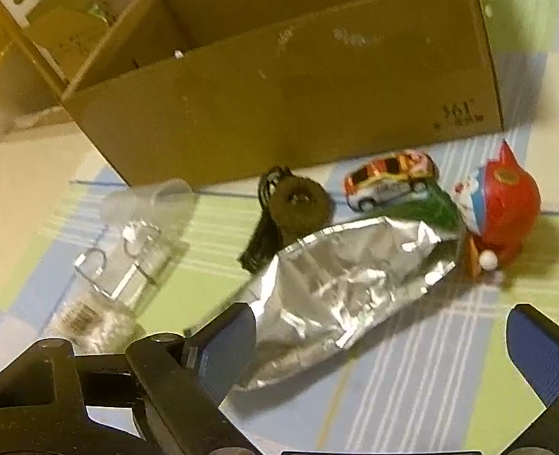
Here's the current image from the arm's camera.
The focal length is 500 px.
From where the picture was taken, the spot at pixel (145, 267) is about 41.6cm away.
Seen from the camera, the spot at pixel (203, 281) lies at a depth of 38.0cm.
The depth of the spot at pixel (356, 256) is 28.4cm.
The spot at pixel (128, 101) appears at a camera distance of 37.6cm.
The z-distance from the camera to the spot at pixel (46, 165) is 129.4cm.
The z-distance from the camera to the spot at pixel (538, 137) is 32.2cm.
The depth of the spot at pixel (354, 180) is 35.0cm.
